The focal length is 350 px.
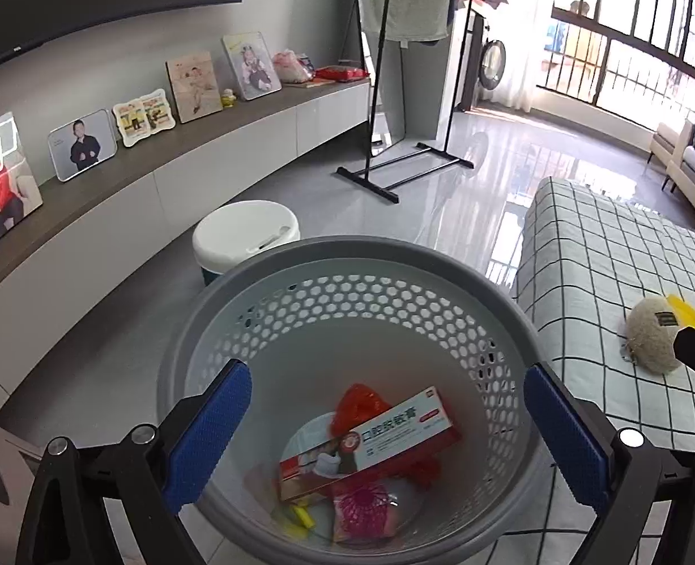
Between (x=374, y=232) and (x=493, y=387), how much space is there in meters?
0.904

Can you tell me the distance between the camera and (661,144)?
6.146ft

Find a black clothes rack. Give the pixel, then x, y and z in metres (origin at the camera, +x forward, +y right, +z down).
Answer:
[382,40], at (0.968, 0.094, -0.817)

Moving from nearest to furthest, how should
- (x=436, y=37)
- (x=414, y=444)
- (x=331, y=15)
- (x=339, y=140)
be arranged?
(x=414, y=444), (x=436, y=37), (x=331, y=15), (x=339, y=140)

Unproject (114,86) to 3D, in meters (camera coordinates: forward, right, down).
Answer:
(0.658, -0.640, -0.498)

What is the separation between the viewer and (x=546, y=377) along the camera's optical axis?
3.60 inches

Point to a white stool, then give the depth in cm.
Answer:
(246, 233), 75.7 cm

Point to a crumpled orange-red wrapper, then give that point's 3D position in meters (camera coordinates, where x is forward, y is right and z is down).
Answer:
(357, 400), at (0.391, 0.009, 0.138)

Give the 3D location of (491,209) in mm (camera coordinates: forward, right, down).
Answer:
(1300, 579, -293)

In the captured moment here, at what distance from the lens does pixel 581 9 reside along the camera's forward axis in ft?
6.189

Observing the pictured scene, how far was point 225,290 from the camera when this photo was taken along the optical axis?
0.258 metres

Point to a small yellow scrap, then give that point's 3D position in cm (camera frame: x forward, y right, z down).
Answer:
[300, 517], at (33.5, -6.2, 27.1)

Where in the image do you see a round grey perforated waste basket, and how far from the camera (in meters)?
(252,284), 0.280 meters

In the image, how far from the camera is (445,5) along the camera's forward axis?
0.857 m

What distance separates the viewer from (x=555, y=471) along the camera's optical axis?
167 mm

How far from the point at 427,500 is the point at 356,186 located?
1215 mm

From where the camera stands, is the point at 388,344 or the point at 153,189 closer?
the point at 388,344

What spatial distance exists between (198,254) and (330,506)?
576 millimetres

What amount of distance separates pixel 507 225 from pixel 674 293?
38.77 inches

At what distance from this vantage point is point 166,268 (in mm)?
949

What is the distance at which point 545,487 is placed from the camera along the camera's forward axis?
6.45 inches

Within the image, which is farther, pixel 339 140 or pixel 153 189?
pixel 339 140
